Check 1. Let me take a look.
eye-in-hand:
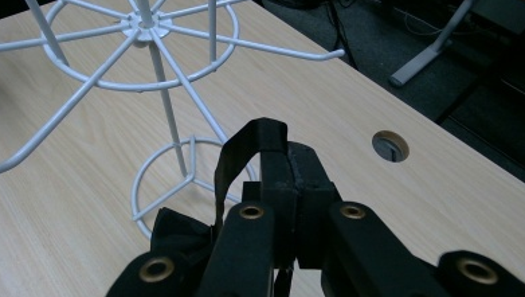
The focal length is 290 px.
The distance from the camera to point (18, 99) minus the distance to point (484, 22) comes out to -123 centimetres.
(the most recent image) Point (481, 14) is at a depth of 135 centimetres.
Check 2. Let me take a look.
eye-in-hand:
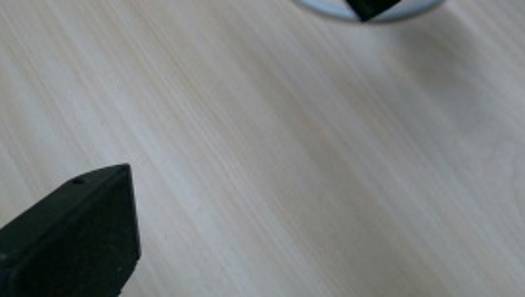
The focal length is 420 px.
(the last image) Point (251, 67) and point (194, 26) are 4 centimetres apart.
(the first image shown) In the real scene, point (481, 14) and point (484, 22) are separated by 33 centimetres, point to point.
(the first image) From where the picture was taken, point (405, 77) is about 139 centimetres away.
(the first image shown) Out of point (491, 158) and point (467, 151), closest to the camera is point (467, 151).
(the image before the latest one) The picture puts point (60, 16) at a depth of 47 centimetres.
